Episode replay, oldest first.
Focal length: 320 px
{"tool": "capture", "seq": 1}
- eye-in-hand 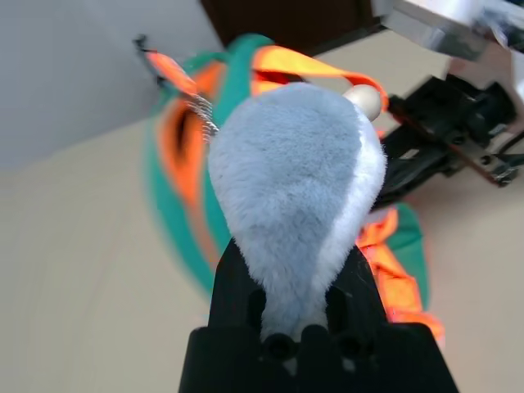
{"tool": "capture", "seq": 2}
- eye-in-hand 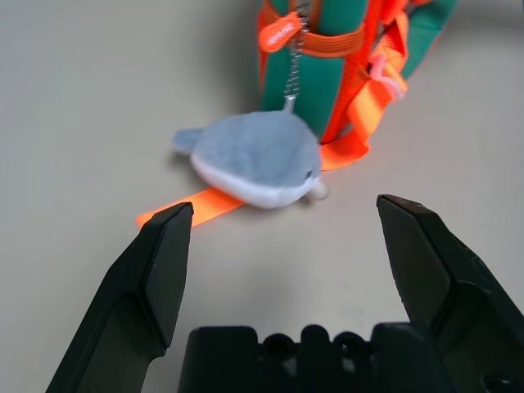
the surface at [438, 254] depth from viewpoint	8.2 centimetres
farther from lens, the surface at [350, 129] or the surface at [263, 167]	the surface at [350, 129]
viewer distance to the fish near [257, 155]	20.9 centimetres
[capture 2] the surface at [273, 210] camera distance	24.8 centimetres
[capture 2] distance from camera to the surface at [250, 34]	34.9 centimetres
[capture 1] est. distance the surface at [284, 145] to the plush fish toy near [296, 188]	1.3 centimetres
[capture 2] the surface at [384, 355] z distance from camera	6.1 centimetres
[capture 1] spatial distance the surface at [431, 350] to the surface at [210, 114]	13.0 centimetres
